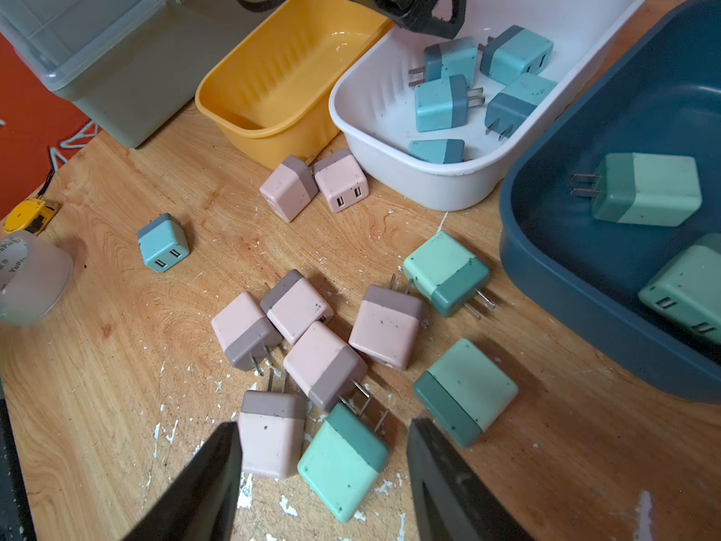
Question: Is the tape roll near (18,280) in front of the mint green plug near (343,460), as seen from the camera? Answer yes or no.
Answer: no

